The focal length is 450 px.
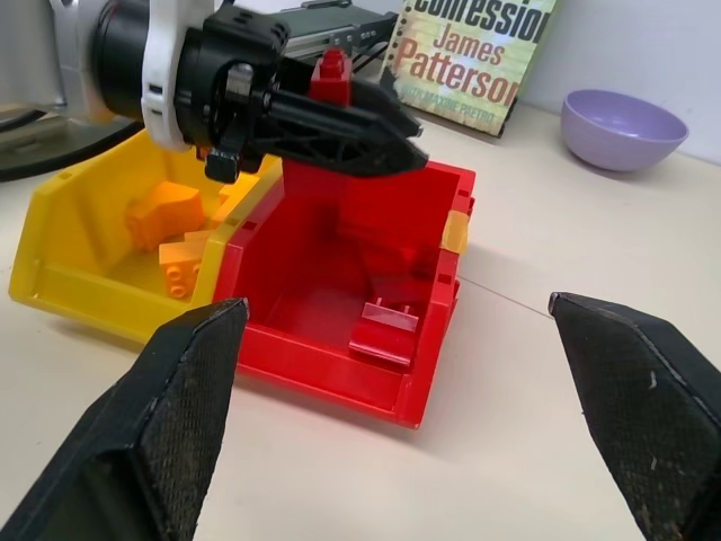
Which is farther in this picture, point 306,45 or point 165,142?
point 306,45

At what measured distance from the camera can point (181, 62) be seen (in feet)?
0.54

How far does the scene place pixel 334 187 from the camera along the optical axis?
8.62 inches

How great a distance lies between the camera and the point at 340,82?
18.3 centimetres

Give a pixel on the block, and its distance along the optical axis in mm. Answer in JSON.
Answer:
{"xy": [332, 76], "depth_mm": 184}

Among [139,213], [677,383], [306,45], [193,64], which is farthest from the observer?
[306,45]

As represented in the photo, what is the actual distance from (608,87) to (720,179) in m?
0.18

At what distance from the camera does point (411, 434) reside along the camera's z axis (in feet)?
0.81

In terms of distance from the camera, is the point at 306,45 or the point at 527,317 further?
the point at 306,45

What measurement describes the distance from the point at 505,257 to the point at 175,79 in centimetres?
28.8

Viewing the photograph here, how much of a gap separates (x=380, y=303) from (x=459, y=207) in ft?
0.28

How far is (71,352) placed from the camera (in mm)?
255

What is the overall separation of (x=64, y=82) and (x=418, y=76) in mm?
450

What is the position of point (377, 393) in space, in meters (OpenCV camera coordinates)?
(0.011, 0.062, 0.222)

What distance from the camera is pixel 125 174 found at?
0.29 metres

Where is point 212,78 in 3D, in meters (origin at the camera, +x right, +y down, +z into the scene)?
(-0.053, -0.072, 0.165)

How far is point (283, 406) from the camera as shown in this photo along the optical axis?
248 millimetres

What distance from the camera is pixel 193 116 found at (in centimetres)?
17.2
